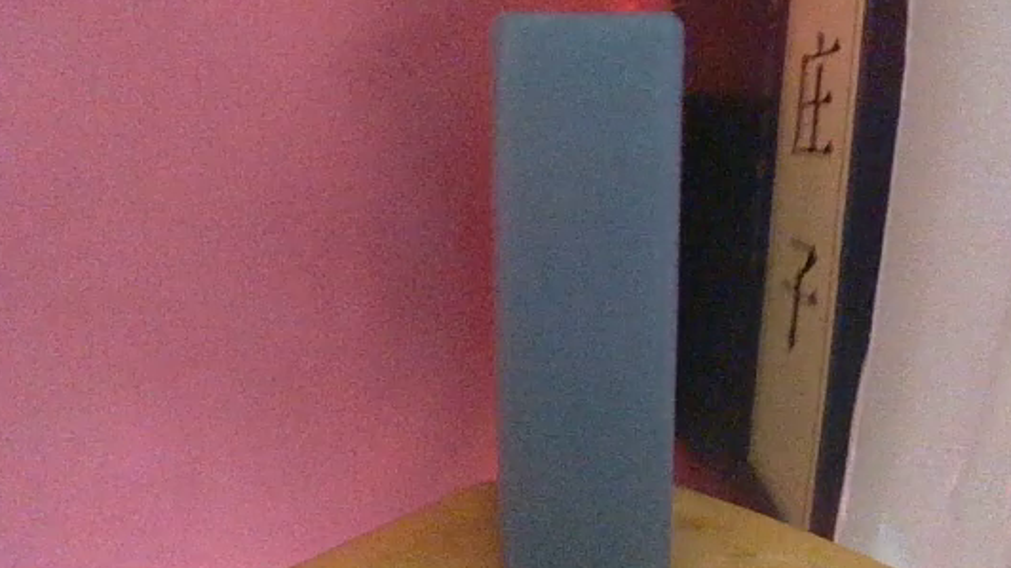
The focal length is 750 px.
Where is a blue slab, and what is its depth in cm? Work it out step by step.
Pixel: (588, 316)
Edges: (496, 354), (675, 354)
Size in pixels = 675 - 496 = 179 px
Physical size: about 1.3 cm
Depth = focal length * physical size / size in pixels = 750 * 1.3 / 179 = 5.4 cm
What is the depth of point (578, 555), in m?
0.058
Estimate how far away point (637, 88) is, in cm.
5.4
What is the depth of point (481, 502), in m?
0.083
